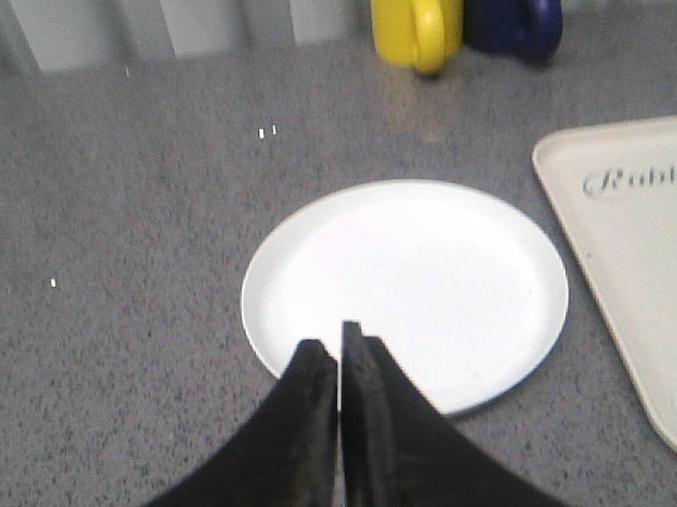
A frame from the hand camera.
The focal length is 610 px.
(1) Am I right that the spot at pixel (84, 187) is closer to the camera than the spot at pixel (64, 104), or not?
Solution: Yes.
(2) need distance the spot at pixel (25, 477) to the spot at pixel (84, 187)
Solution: 0.255 metres.
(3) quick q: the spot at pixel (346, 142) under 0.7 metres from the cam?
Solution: Yes.
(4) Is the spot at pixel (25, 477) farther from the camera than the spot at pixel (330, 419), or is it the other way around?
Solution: The spot at pixel (25, 477).
